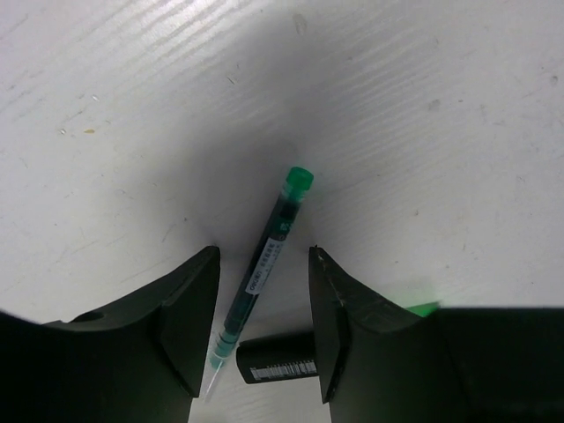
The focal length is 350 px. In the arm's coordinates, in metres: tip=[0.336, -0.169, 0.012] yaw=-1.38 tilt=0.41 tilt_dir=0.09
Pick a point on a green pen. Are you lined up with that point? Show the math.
Green pen: pixel (284, 214)
Where the gripper would land: (262, 253)
Offset right in the picture ≈ 0.009 m
Offset up in the picture ≈ 0.021 m
Picture right, in the arm's axes = (cos(yaw), sin(yaw)) = (cos(-1.38), sin(-1.38)) = (0.190, -0.982)
Picture up, in the arm's axes = (-sin(yaw), cos(yaw)) = (0.982, 0.190)
Move = offset right * picture right + offset up * picture up = 0.009 * (0.190, -0.982) + 0.021 * (0.982, 0.190) = (0.022, -0.005) m
Target = tip + move = (0.336, -0.169) + (0.022, -0.005) = (0.358, -0.174) m
Length of the move = sqrt(0.022^2 + (-0.005)^2) = 0.023 m
Lined up (within 0.02 m)? 0.023 >= 0.02, so no
